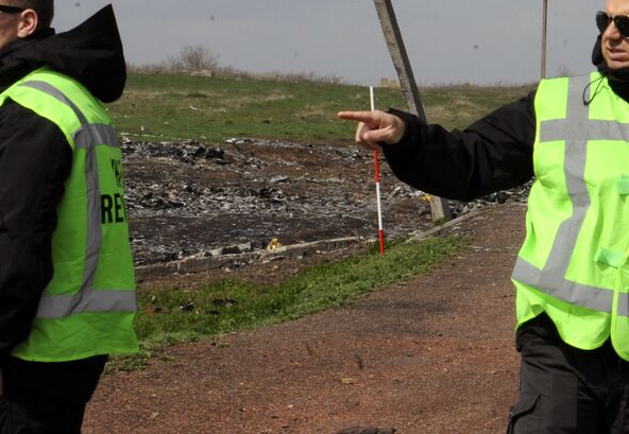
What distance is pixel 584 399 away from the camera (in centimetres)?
380

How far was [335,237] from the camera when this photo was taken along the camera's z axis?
22.6m

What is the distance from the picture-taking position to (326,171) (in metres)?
34.6

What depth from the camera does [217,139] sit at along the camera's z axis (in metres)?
38.4

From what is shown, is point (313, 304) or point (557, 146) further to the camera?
point (313, 304)

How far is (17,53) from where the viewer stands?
4126 millimetres

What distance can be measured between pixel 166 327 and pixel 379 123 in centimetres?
966

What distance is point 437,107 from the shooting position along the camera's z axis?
57690 mm

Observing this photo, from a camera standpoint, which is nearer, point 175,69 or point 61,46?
point 61,46

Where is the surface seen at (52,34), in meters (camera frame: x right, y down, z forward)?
(-0.73, -0.51, 4.24)

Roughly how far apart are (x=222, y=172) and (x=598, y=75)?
2790 centimetres

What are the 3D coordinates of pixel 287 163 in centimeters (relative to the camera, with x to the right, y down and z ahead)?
(-62, -122, 3470)

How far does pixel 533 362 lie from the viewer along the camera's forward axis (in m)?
3.88

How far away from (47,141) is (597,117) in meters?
1.42

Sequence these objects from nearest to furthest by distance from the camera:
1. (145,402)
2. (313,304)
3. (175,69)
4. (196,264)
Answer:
(145,402)
(313,304)
(196,264)
(175,69)

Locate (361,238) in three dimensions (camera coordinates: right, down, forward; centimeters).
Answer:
(68, 31, 2157)

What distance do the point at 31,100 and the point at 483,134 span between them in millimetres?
1192

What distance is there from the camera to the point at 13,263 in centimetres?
385

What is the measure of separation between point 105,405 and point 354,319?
3663 mm

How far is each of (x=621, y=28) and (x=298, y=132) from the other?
1556 inches

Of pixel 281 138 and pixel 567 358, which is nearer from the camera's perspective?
pixel 567 358

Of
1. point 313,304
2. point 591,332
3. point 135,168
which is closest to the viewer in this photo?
point 591,332

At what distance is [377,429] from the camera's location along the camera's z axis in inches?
338
